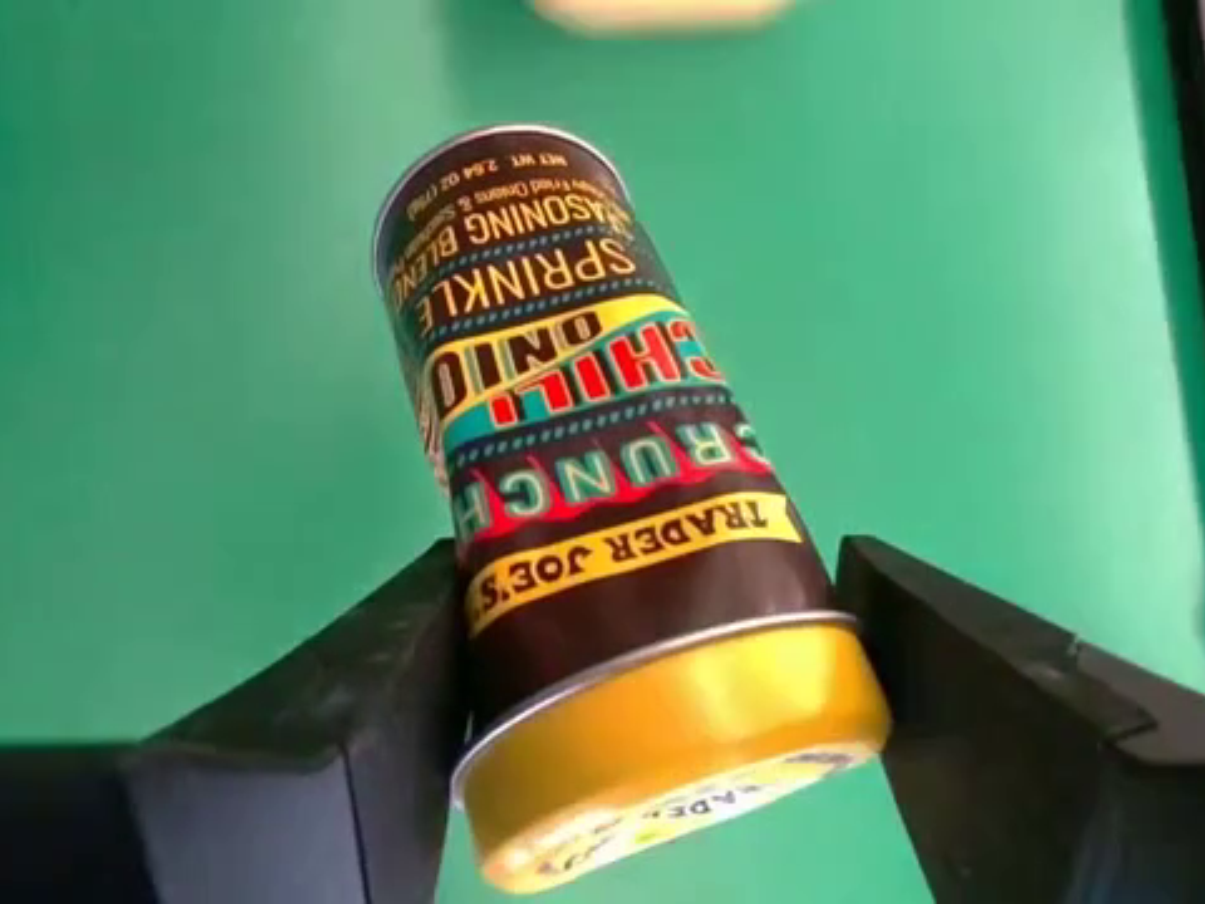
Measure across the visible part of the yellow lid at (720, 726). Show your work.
Physical span ≈ 4.5 cm
Edges: (470, 824), (870, 669)
Apparent span = √((870 - 470)² + (824 - 669)²) = 429 px
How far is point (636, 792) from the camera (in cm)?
7.7
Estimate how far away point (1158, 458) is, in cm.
37.2
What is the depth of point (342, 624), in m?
0.080
